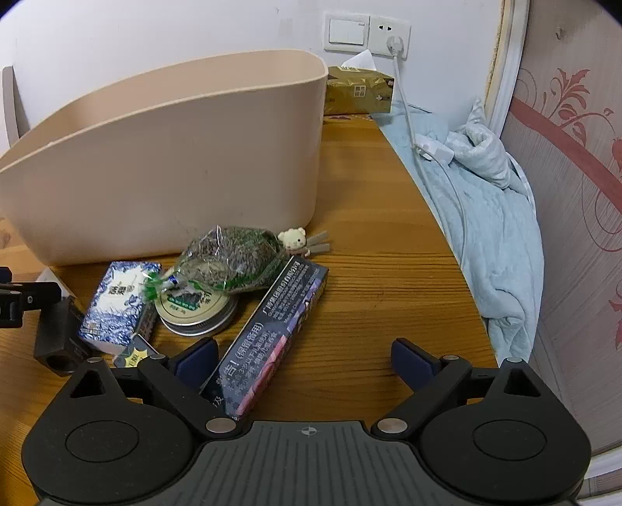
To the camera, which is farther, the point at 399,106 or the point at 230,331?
the point at 399,106

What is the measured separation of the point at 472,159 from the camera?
15.52 inches

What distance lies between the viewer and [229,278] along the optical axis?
0.147 meters

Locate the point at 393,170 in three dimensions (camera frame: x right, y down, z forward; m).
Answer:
(0.092, -0.113, 0.292)

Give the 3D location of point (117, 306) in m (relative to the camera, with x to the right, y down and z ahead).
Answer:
(-0.119, 0.020, 0.153)

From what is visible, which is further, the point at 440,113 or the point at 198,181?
the point at 440,113

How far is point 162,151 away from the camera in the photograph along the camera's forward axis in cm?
12.8

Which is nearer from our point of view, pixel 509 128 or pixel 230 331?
pixel 230 331

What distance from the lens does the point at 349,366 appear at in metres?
0.158

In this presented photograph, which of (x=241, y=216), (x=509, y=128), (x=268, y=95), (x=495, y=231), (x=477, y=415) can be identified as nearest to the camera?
(x=477, y=415)

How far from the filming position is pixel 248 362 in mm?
134

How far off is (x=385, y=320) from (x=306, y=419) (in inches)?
3.04

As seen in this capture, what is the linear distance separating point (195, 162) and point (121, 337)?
0.354 ft

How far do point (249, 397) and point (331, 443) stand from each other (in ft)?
0.265

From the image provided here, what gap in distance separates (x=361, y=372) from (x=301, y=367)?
0.111 ft

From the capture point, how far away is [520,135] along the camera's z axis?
45.1 cm

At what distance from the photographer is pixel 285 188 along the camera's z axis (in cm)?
17.0

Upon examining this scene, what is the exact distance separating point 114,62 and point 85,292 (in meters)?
0.558

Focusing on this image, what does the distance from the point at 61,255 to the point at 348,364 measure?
0.798ft

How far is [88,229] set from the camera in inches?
6.39

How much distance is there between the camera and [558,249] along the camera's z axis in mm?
398

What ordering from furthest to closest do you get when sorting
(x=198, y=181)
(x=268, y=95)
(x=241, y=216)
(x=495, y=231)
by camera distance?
(x=495, y=231) > (x=241, y=216) > (x=198, y=181) > (x=268, y=95)

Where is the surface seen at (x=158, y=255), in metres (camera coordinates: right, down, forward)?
(-0.116, -0.015, 0.205)
